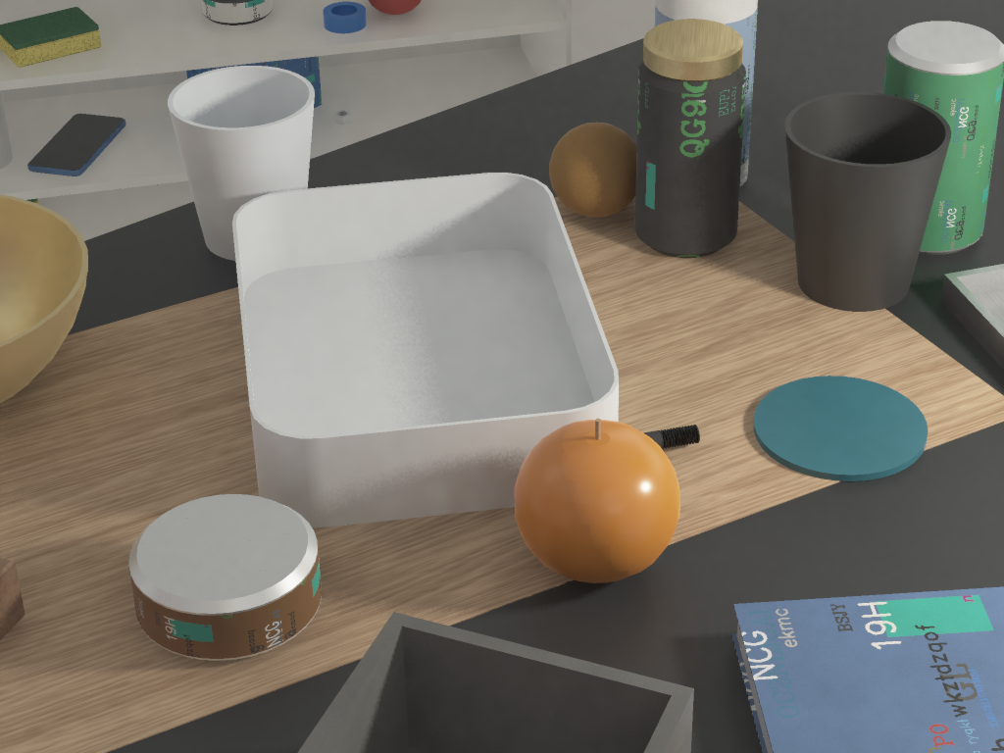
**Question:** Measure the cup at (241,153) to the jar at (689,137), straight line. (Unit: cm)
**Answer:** 25.2

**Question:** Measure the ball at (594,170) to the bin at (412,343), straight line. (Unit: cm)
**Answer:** 16.8

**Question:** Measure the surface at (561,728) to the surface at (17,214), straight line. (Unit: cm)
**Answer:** 48.4

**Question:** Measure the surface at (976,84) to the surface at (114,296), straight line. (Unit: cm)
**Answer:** 50.0

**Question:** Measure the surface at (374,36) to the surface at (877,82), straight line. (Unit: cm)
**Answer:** 114.7

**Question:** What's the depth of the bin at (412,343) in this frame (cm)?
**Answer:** 111.6

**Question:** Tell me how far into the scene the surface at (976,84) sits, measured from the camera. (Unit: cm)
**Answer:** 113.1

